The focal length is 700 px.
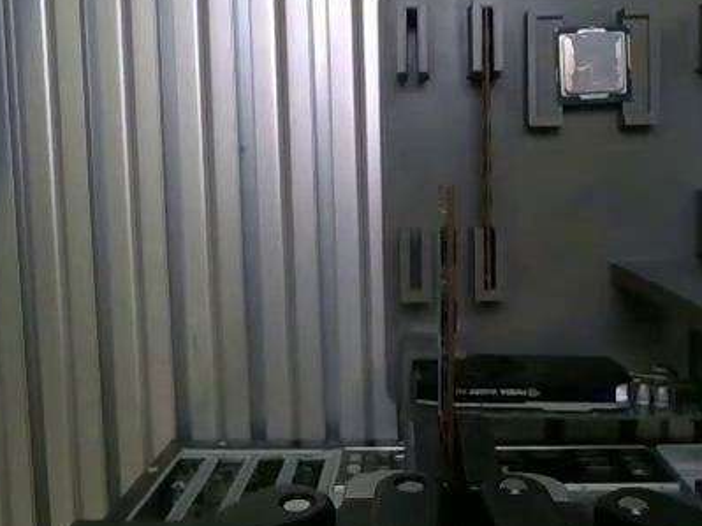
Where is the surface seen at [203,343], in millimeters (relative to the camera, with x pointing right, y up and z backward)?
(-76, -42, -372)

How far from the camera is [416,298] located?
0.335 meters

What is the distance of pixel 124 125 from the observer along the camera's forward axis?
1.182 feet

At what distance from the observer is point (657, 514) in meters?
0.105

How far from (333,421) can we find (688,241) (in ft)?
0.674

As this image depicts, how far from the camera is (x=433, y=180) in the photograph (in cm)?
34.7

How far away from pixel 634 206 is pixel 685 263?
0.125 feet

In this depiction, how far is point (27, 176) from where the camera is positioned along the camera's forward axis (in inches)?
14.47

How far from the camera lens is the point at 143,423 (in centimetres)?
38.0

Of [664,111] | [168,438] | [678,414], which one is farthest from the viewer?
[168,438]

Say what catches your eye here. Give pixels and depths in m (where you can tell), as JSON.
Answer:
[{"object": "grey holder", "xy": [572, 266], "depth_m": 0.347}, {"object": "ram", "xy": [447, 319]}]

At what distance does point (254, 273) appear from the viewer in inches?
14.37

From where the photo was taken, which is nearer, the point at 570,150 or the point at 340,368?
the point at 570,150

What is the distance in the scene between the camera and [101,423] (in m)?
0.381

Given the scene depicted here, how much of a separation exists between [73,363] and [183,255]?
84 mm

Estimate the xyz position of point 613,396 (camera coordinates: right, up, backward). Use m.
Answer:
(0.109, -0.055, -0.285)

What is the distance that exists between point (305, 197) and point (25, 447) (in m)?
0.202
